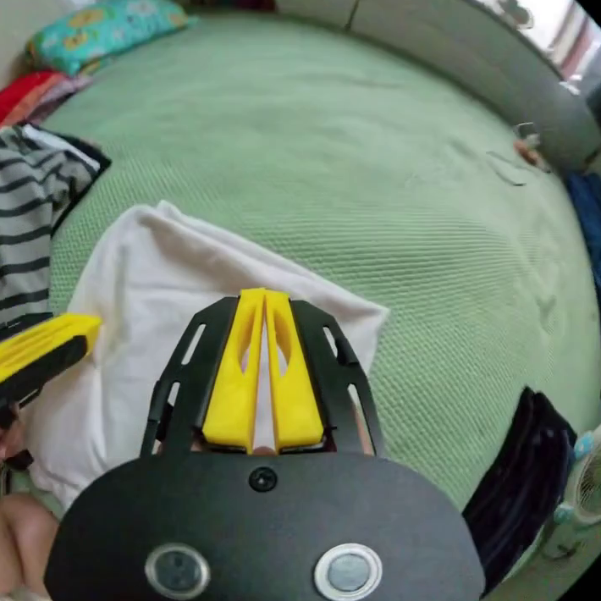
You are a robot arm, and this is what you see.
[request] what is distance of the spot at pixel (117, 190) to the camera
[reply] 0.20 m.
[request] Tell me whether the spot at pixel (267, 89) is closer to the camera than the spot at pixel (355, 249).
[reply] No.
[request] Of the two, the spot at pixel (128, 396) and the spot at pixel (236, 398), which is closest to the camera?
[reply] The spot at pixel (236, 398).
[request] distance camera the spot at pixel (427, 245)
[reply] 0.25 m.
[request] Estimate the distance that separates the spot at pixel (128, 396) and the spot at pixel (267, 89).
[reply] 0.47 m.
